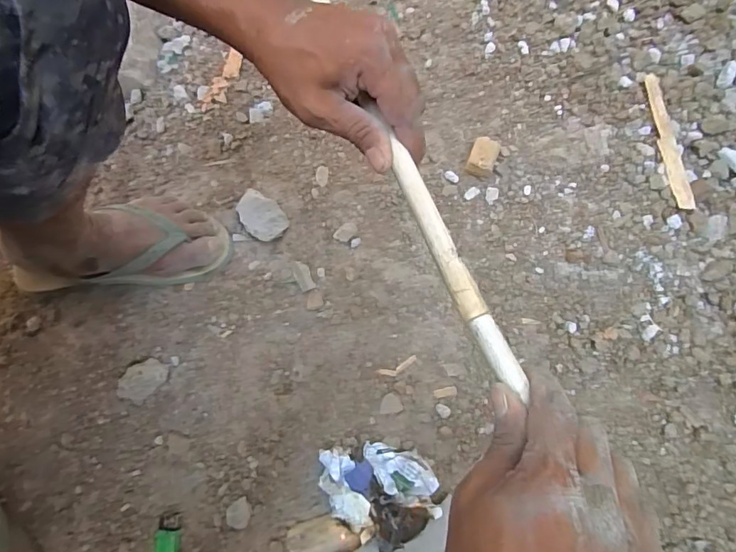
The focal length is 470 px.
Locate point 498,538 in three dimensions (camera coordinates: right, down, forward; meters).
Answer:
(0.058, 0.116, 0.207)

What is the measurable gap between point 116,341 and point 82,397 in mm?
77

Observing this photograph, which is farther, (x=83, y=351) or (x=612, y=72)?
(x=612, y=72)

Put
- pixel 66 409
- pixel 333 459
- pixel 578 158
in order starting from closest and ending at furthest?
pixel 333 459, pixel 66 409, pixel 578 158

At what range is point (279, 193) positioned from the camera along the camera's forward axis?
0.653 meters

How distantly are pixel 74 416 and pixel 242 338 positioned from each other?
0.727 feet

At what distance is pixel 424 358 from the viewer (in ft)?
1.921

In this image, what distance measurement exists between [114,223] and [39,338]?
7.52 inches

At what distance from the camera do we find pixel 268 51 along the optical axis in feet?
0.979

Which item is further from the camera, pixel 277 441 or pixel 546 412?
pixel 277 441

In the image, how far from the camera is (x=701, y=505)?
21.06 inches

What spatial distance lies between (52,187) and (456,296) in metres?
0.279

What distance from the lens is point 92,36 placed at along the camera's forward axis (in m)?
0.250

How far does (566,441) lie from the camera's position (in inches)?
8.88

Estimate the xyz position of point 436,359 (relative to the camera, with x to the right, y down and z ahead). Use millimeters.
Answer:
(85, 105, 584)

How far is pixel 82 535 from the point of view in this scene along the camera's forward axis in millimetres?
537

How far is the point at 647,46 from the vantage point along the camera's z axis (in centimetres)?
68.7

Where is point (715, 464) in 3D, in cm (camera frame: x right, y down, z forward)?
(40.3, 21.9, 54.2)

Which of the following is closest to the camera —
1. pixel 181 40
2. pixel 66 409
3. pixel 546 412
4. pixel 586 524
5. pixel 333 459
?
pixel 586 524

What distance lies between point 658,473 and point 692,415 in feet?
0.271

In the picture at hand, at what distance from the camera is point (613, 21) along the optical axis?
27.64 inches

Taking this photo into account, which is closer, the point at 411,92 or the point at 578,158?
the point at 411,92

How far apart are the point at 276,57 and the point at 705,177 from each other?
0.613 meters
